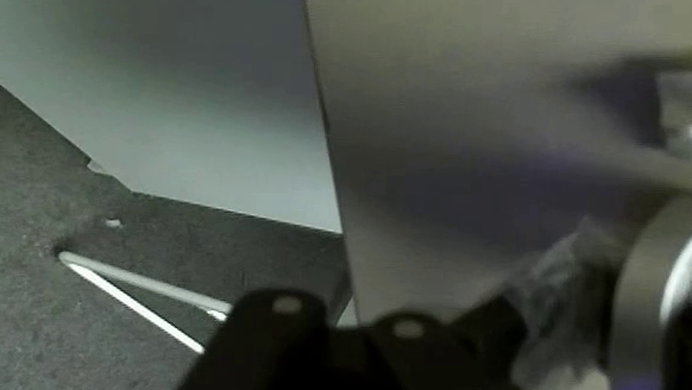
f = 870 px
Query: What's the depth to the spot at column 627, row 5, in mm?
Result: approx. 139 millimeters
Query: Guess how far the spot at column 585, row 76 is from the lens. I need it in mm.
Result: approx. 150 millimeters
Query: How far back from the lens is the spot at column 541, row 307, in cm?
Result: approx. 13.4 centimeters
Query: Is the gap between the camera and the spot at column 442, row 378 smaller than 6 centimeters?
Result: no
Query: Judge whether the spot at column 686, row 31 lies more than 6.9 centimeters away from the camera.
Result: yes
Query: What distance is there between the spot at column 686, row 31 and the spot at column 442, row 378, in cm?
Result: approx. 7.0 centimeters
